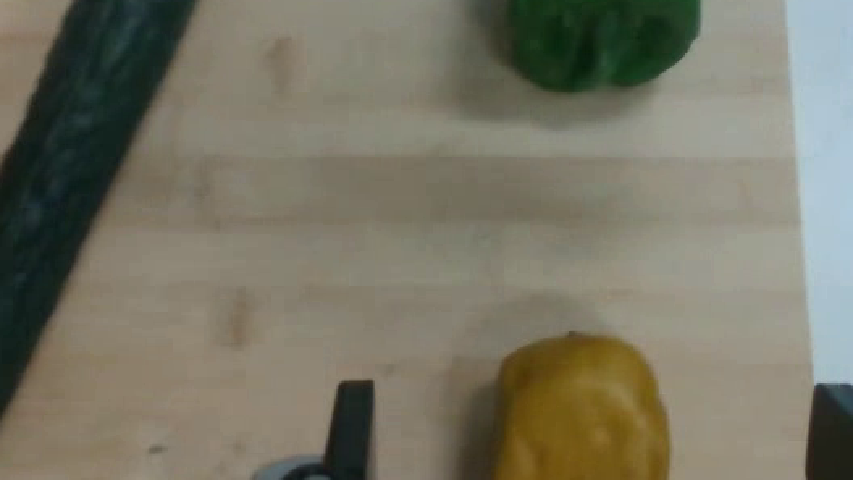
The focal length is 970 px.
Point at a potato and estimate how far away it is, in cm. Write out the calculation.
Pixel: (584, 443)
Opposite edges: (494, 445), (669, 457)
Apparent span = √((669 − 494)² + (457 − 445)²) = 175 px
True span ≈ 4.9 cm
Depth = focal length × true span / apparent span = 970 × 4.9 / 175 = 27.2 cm
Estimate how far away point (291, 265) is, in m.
0.343
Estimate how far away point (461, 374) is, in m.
0.330
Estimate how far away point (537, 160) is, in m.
0.348
